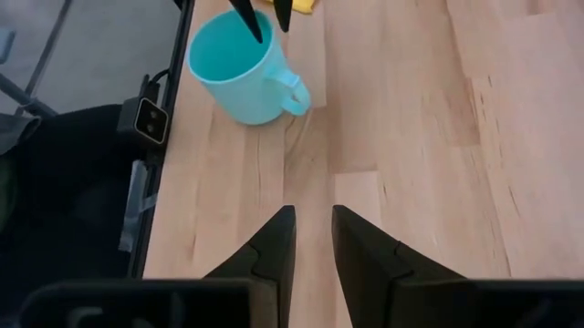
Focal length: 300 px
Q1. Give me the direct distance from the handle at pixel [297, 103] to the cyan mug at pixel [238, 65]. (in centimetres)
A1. approximately 7.8 centimetres

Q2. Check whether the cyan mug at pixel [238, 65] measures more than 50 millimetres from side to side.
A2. yes

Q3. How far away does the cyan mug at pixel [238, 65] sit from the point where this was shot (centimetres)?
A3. approximately 31.2 centimetres

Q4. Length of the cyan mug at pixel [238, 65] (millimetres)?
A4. approximately 112 millimetres

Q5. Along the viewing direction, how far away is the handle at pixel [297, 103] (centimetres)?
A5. approximately 29.4 centimetres

